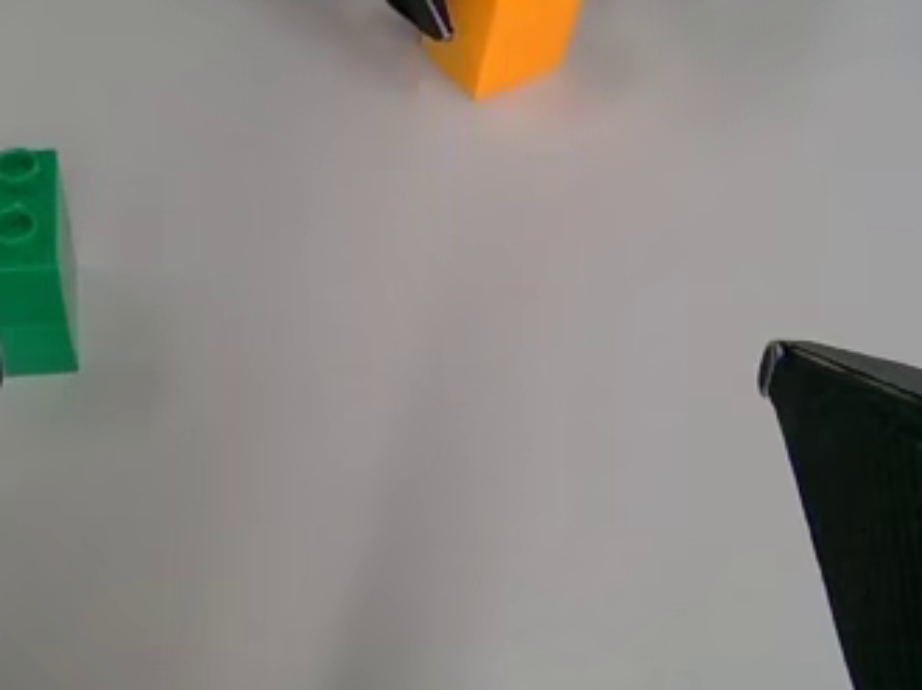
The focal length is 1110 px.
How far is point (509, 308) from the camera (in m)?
0.253
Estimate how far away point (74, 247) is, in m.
0.255
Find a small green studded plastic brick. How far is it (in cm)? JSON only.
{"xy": [29, 250], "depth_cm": 20.7}
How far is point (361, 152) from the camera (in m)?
0.279
